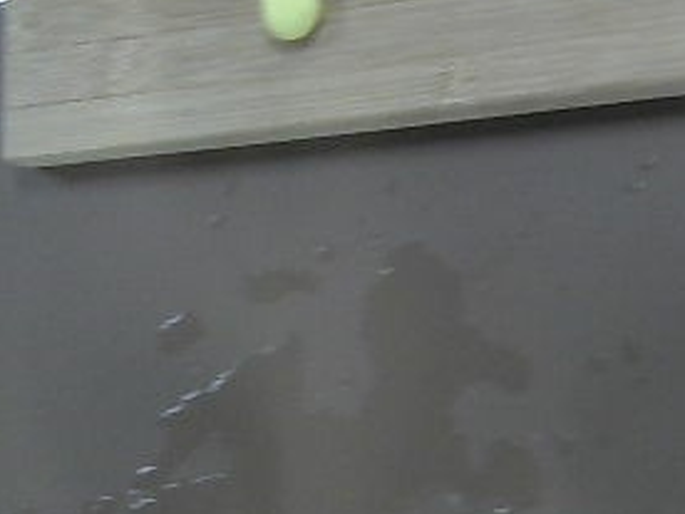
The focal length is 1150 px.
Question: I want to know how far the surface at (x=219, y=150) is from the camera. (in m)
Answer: 0.448 m

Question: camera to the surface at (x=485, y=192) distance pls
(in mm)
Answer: 404 mm

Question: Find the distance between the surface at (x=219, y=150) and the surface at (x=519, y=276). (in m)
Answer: 0.128 m

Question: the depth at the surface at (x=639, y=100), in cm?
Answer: 38.5 cm

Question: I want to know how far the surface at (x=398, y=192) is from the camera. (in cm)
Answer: 41.7 cm

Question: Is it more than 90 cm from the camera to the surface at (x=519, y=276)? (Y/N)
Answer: N

